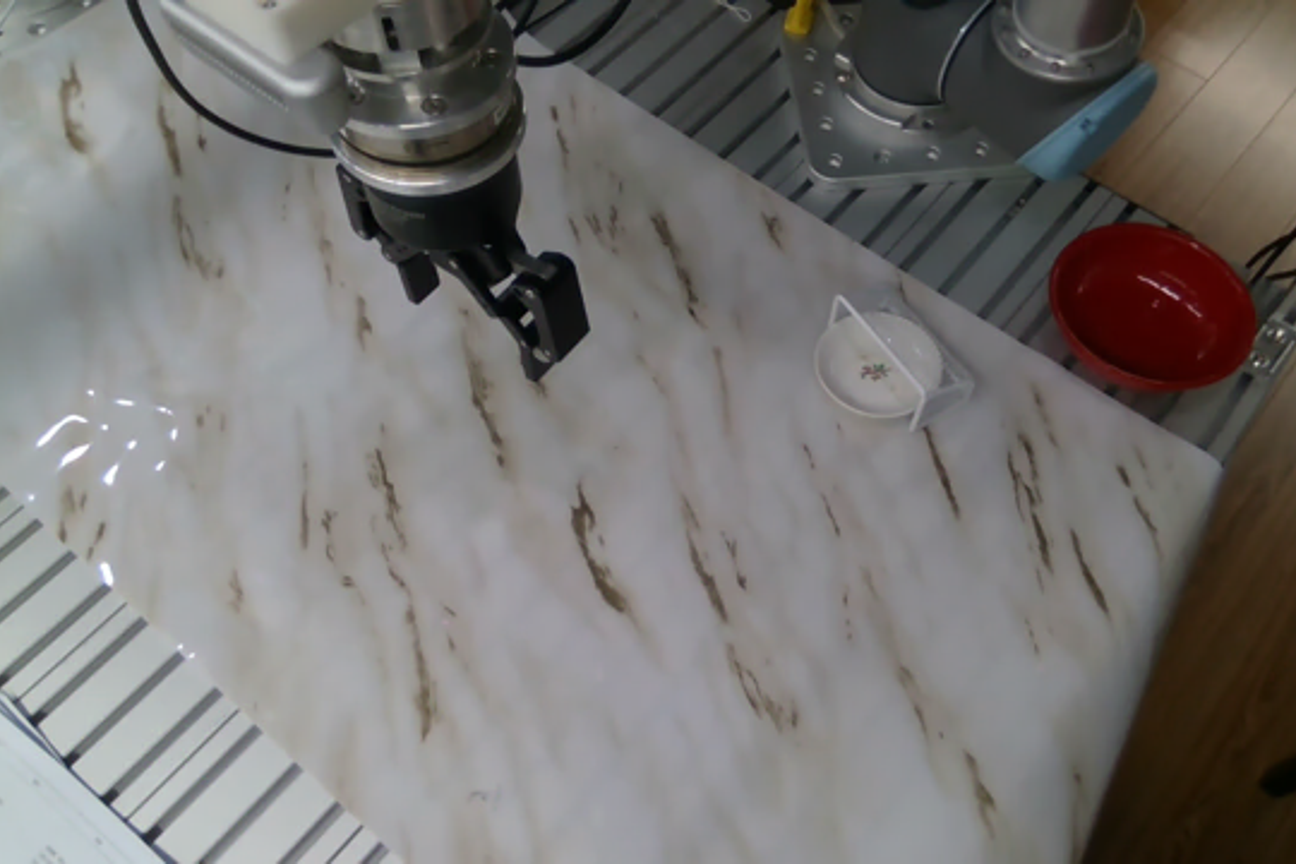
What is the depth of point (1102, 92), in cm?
84.3
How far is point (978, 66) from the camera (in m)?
0.895
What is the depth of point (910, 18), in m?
0.918
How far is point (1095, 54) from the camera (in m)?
0.815
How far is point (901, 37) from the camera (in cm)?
93.5
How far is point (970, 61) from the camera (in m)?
0.898
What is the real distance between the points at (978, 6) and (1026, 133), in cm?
11.2
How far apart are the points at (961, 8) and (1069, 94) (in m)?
0.125
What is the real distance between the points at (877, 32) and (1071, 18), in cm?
20.5
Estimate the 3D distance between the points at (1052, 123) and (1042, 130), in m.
0.010
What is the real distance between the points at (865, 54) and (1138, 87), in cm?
24.2
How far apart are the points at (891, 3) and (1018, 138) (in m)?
0.156
